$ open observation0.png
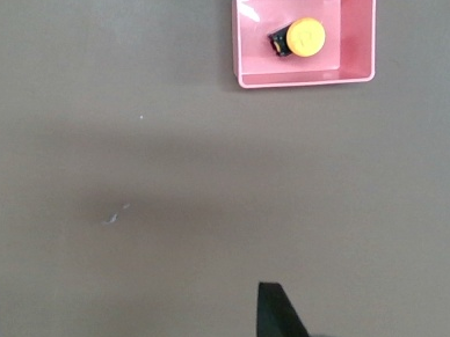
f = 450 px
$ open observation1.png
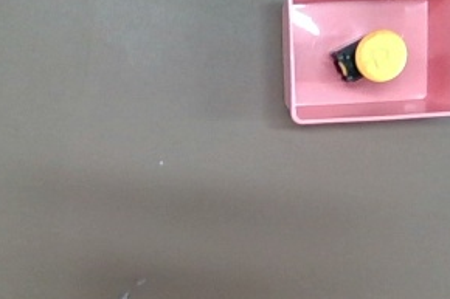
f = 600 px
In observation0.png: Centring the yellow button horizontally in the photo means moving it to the left.
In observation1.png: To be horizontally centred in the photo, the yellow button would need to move left.
